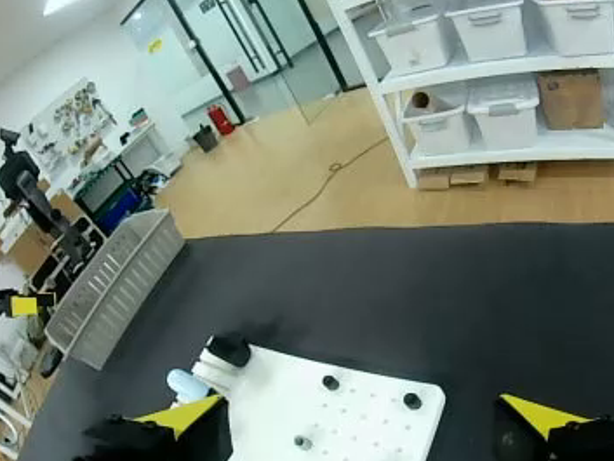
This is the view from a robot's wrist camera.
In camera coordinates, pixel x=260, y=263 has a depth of 52.3 centimetres.
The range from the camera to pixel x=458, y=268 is 34.2 centimetres.
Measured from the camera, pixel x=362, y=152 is 237.7 centimetres away.
